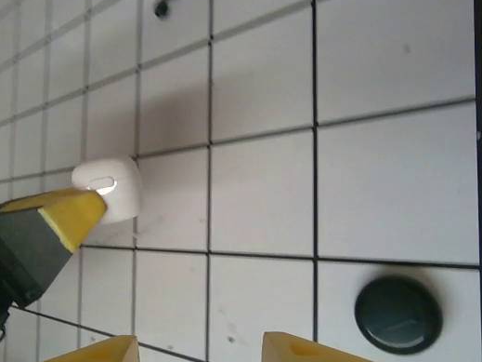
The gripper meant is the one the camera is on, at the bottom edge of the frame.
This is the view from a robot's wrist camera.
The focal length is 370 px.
fingertip approach distance the held case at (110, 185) ... 15.0 cm
gripper tip distance to the disc ... 18.2 cm
left/right shift for the held case ... left by 5.4 cm
